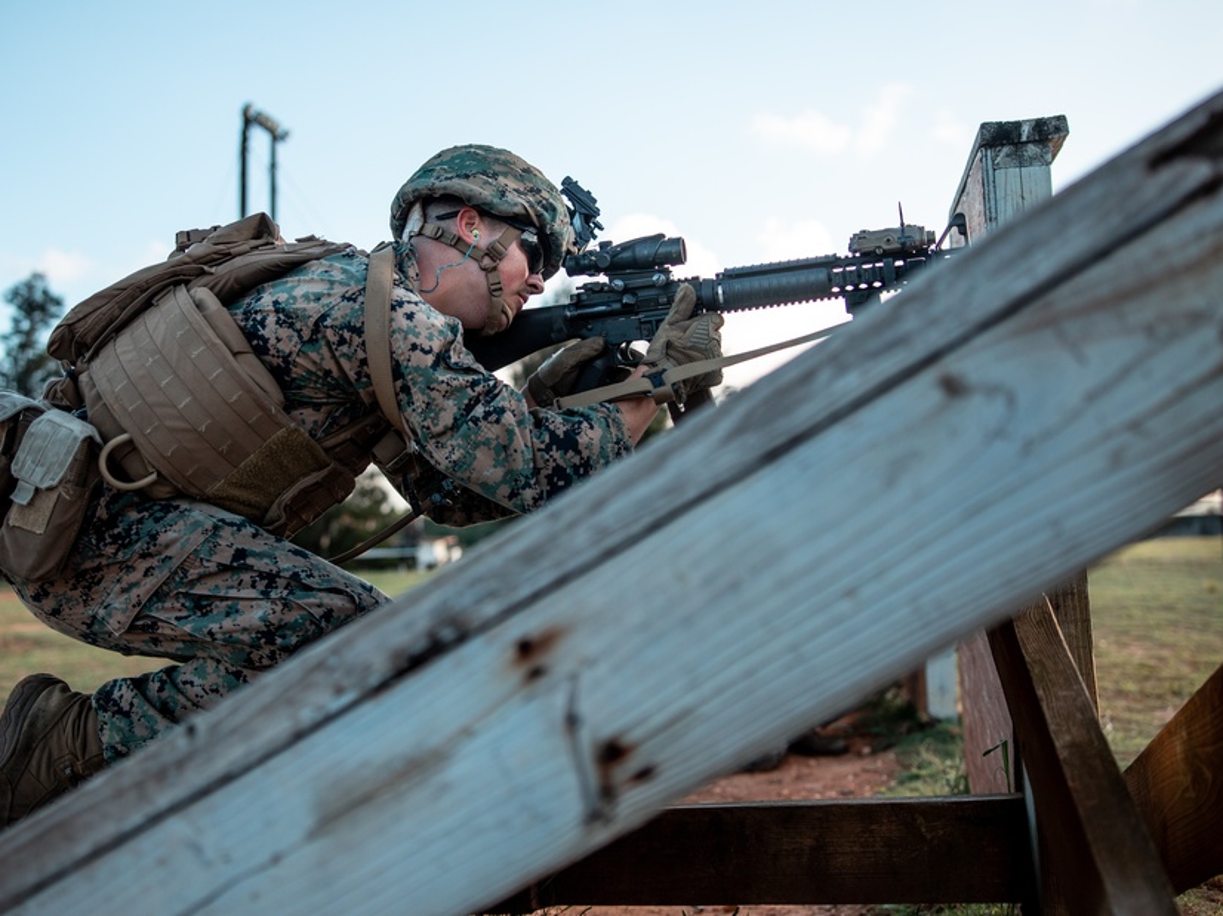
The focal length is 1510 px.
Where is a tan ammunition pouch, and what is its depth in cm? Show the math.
Location: (19, 483)
Endpoints: (11, 392), (30, 579)
Apparent size = √((30 − 11)² + (579 − 392)²) = 188 px
True size ≈ 28.4 cm
Depth = focal length × true size ÷ apparent size = 1510 × 28.4 ÷ 188 = 228.1 cm
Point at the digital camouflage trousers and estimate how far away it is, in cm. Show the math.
Location: (188, 605)
Endpoints: (37, 617), (375, 588)
Apparent size = √((375 − 37)² + (617 − 588)²) = 339 px
True size ≈ 51.7 cm
Depth = focal length × true size ÷ apparent size = 1510 × 51.7 ÷ 339 = 230.3 cm
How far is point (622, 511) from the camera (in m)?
1.28
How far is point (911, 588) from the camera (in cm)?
125.2
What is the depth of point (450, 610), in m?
1.29
